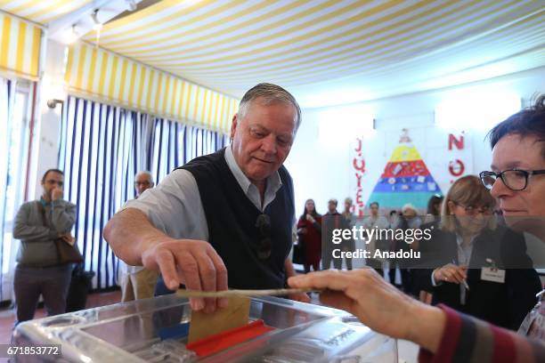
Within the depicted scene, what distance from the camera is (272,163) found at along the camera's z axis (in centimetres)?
125

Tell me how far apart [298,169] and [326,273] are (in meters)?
6.76

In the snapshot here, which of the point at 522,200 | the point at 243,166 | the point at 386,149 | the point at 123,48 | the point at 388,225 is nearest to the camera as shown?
the point at 522,200

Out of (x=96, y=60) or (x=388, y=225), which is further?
(x=96, y=60)

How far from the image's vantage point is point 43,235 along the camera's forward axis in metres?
2.82

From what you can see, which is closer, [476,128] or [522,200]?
[522,200]

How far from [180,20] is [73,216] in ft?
7.41

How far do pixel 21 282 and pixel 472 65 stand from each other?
18.0 feet

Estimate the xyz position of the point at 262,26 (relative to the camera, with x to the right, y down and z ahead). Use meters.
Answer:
(-0.11, -1.65, 3.72)

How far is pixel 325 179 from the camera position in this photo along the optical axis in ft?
22.3

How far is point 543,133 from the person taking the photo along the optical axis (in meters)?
0.84

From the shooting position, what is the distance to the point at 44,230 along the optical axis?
2.86 metres

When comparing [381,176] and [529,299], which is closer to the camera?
[529,299]

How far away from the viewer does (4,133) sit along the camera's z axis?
150 inches

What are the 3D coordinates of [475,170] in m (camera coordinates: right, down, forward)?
(3.06, -0.17, 5.25)

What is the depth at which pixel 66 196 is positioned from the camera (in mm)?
4266

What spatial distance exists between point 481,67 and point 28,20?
18.2ft

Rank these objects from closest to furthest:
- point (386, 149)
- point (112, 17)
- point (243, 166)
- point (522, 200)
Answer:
point (522, 200)
point (243, 166)
point (112, 17)
point (386, 149)

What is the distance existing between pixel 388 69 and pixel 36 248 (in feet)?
14.7

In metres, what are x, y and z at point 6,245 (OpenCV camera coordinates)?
(-2.94, 0.70, 3.87)

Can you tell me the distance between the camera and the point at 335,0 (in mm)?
3223

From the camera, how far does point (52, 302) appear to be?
277 cm

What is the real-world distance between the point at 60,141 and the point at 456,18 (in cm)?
453
